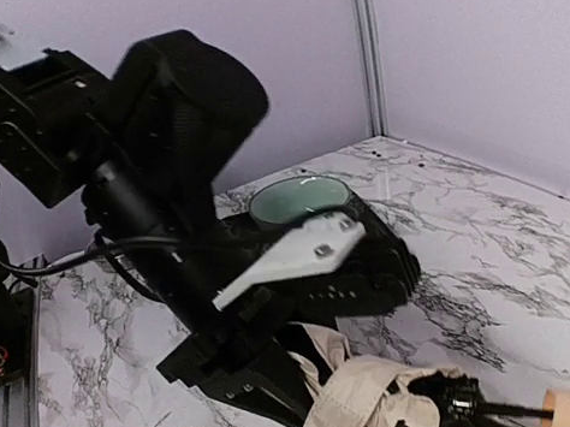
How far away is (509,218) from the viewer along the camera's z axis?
1.614 feet

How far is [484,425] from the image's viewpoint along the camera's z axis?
16.5cm

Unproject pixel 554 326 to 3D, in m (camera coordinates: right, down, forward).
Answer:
(0.250, 0.101, 0.317)

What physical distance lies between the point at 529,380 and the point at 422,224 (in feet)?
0.89

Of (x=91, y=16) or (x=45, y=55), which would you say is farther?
(x=91, y=16)

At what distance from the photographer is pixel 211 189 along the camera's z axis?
0.20 meters

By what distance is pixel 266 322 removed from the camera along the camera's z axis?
212mm

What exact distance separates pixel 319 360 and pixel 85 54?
1.979 ft

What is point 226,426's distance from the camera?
30.0 cm

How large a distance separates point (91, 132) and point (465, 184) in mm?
545

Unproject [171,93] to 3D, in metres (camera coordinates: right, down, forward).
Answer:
(-0.050, -0.053, 0.173)

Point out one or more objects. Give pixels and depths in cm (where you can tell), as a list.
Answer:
- thin black shaft (506, 409)
- umbrella (380, 398): 18.7 cm

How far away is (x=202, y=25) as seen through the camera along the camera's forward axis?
0.66 metres

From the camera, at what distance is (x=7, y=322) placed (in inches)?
17.03

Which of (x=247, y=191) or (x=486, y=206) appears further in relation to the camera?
(x=247, y=191)

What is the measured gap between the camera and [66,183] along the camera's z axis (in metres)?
0.21

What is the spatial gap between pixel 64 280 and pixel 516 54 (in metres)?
0.76
